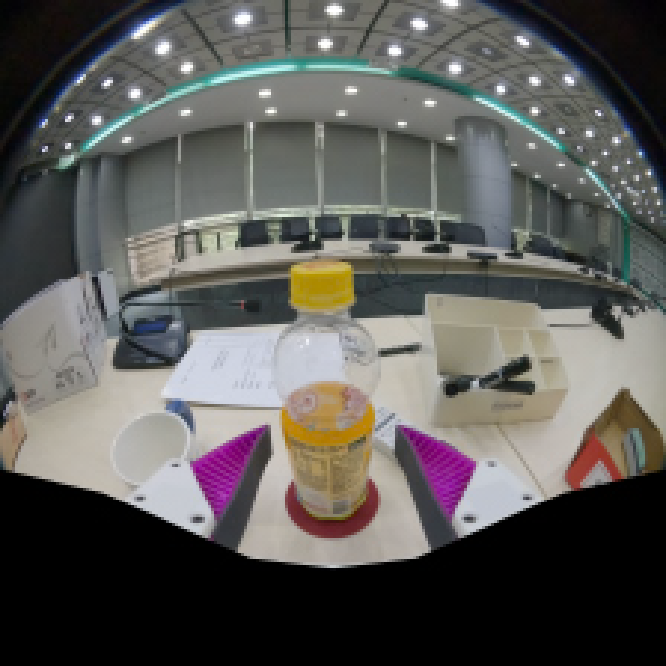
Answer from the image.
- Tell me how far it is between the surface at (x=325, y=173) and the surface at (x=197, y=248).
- approx. 2.83 m
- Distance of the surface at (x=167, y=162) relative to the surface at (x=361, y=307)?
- approx. 4.78 m
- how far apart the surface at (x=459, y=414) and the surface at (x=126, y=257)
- approx. 5.64 m
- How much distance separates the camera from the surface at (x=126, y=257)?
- approx. 3.68 m
